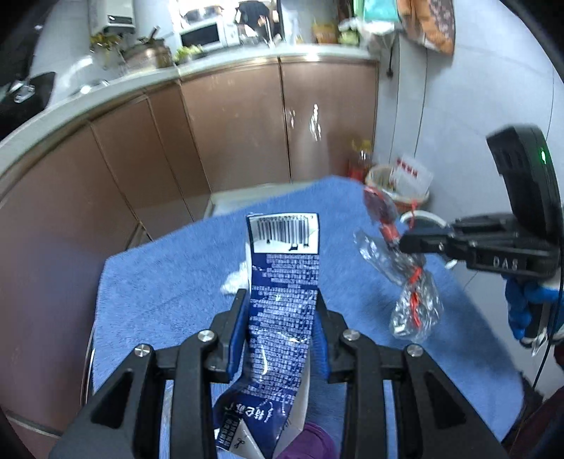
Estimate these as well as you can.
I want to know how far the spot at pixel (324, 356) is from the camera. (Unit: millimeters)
about 74 mm

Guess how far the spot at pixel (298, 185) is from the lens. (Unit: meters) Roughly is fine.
about 1.17 m

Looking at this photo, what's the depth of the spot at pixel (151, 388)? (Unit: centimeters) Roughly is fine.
about 5 cm

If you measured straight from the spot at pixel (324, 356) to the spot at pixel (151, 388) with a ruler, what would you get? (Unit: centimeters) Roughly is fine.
about 7 cm

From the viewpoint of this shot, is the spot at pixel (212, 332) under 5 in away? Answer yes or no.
yes

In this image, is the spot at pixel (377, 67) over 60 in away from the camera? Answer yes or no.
no

